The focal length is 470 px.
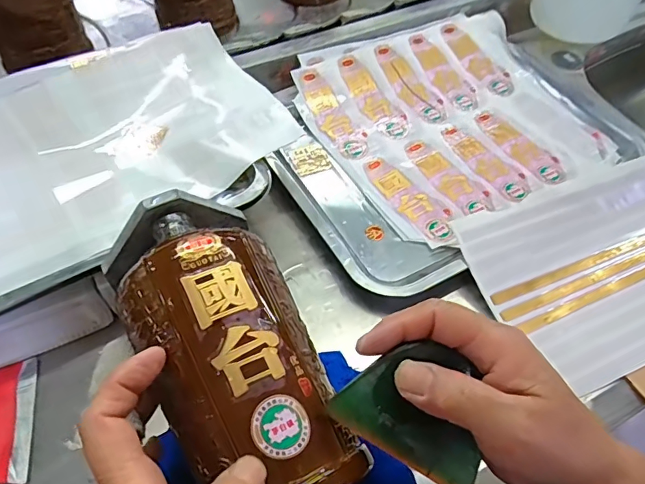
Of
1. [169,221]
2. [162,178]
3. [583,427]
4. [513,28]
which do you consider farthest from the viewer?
[513,28]

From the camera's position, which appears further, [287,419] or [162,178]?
[162,178]

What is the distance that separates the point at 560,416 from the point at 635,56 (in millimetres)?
864

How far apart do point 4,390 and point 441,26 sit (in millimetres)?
597

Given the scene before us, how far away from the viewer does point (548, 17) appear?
2.131 feet

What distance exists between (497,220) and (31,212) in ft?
1.30

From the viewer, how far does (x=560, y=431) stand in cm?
19.6

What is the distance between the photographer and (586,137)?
0.53m

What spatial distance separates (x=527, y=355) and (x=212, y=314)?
0.15 metres

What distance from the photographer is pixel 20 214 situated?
0.38m

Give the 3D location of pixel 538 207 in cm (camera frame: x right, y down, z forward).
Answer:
(20.6, -3.0, 45.6)

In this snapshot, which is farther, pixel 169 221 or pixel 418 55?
pixel 418 55

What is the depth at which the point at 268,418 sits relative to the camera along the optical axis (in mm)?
210

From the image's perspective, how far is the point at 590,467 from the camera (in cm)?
19.9

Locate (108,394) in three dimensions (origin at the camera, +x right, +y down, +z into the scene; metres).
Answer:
(-0.094, 0.068, 0.199)

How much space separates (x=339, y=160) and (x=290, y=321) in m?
0.28

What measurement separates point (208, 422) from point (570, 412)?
6.50 inches

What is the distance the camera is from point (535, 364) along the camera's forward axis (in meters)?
0.21

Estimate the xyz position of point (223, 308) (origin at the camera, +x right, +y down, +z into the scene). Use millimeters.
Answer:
(-49, 34, 226)

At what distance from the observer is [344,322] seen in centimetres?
38.2

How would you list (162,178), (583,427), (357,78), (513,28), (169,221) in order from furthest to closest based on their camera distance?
(513,28)
(357,78)
(162,178)
(169,221)
(583,427)

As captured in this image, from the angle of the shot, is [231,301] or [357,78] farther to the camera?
[357,78]

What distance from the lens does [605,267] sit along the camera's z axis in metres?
0.42
